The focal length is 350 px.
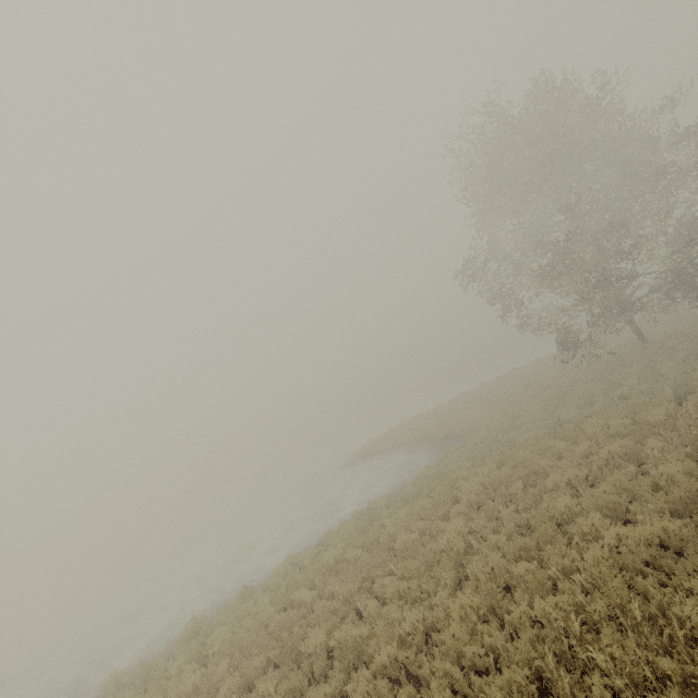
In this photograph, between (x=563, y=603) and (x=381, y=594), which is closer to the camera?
(x=563, y=603)

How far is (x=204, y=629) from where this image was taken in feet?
35.0

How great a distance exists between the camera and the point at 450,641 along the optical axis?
606 centimetres

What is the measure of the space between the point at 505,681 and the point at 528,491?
6107mm

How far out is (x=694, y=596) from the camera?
4.95 metres

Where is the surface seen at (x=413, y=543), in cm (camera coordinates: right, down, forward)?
(189, 567, 1016)

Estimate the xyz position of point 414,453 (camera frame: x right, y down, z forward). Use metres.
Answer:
(4.49, 7.09, 23.75)

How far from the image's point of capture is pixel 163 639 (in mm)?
12711

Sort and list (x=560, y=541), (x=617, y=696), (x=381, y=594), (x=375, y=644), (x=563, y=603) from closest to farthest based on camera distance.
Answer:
1. (x=617, y=696)
2. (x=563, y=603)
3. (x=375, y=644)
4. (x=560, y=541)
5. (x=381, y=594)

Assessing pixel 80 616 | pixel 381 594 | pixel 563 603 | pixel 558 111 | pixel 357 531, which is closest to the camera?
pixel 563 603

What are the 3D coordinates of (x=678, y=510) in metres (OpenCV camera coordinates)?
(6.70, 3.29, 7.09)

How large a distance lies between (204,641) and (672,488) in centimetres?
1278

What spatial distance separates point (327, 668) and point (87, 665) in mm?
12822

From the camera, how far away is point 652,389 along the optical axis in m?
14.0

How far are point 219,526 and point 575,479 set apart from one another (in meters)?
29.4

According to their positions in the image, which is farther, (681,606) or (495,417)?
(495,417)

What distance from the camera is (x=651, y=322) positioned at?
2962 cm

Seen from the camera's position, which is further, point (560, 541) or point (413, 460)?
point (413, 460)

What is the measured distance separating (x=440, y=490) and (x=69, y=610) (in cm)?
2939

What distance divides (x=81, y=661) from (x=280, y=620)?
12.3 meters

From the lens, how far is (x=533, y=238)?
25.3 meters

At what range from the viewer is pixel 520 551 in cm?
786

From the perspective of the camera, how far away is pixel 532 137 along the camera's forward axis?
64.2ft
